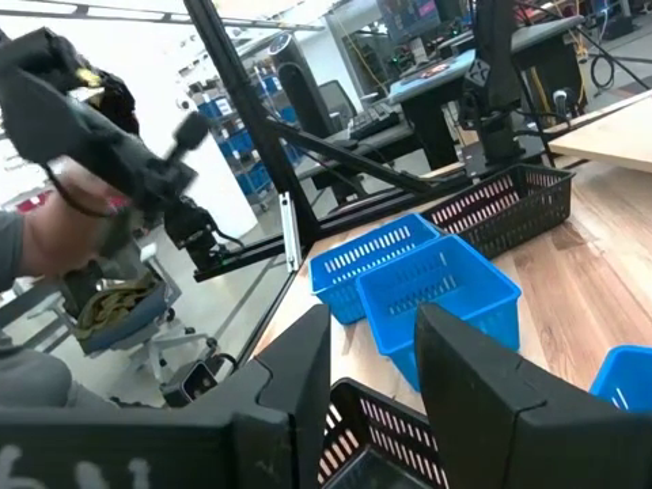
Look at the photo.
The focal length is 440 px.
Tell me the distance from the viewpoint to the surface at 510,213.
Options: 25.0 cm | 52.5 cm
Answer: 52.5 cm
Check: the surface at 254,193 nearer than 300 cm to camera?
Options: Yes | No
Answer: No
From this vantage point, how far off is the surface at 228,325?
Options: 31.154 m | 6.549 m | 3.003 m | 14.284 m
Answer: 3.003 m
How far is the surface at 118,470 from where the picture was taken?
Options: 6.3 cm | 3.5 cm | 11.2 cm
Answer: 3.5 cm
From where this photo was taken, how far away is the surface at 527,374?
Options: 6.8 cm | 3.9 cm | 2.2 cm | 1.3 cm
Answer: 6.8 cm
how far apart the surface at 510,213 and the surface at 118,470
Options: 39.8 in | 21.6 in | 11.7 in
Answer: 21.6 in
